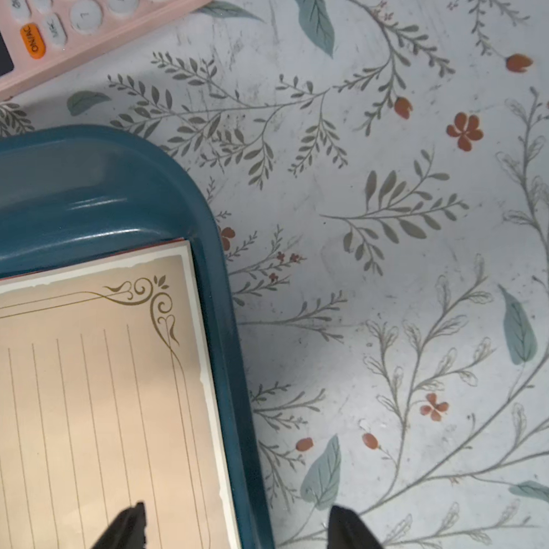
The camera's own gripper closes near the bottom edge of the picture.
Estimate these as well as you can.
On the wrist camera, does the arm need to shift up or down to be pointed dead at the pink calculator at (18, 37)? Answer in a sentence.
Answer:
Move up in the image.
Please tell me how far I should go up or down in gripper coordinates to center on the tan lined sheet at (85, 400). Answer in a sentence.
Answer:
Shift 2.7 centimeters down.
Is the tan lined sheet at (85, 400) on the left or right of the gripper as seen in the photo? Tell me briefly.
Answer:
Looks like left.
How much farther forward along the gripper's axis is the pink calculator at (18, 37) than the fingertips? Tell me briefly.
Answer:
Close to 15.9 centimeters.
